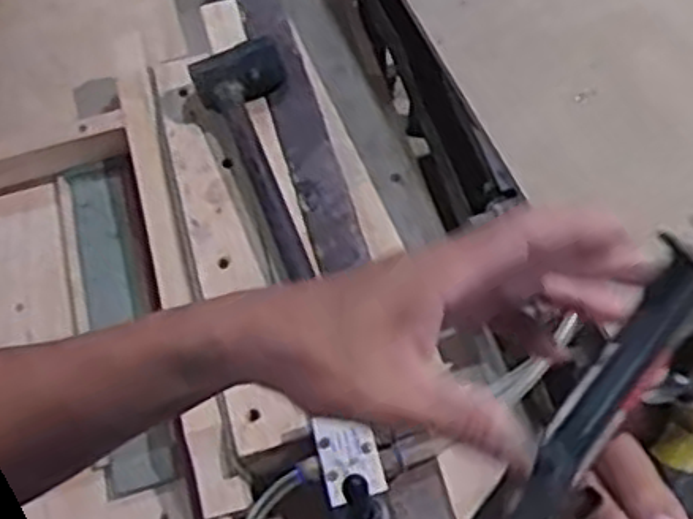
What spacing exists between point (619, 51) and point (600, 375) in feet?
1.643

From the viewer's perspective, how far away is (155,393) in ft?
1.418

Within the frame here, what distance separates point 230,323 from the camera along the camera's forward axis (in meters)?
0.410

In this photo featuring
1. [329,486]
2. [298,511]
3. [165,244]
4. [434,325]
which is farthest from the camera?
[165,244]

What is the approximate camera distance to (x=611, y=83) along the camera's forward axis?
2.628 feet

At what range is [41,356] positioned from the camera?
17.61 inches

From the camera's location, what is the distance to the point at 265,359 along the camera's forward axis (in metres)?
0.402

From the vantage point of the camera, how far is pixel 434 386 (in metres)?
0.387

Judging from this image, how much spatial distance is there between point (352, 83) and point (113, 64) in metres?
0.246

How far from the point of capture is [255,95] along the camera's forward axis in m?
0.850

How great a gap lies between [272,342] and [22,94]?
0.691 meters

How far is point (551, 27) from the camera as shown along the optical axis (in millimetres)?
832

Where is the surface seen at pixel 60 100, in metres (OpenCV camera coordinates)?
(-0.291, -0.163, 0.968)

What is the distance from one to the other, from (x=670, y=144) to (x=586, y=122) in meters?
0.072

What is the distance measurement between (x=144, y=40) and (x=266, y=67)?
0.194m

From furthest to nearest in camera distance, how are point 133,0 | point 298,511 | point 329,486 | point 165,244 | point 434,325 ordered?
1. point 133,0
2. point 165,244
3. point 298,511
4. point 329,486
5. point 434,325

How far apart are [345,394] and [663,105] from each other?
1.685ft

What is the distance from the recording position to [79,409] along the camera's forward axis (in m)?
0.434

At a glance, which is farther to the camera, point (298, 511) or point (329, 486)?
point (298, 511)

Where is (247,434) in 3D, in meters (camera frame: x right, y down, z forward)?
(-0.073, 0.129, 0.723)

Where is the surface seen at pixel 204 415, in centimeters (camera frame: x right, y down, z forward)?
(-10.5, 11.6, 72.8)

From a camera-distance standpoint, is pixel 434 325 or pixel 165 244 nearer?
pixel 434 325

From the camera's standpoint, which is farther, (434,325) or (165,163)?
(165,163)
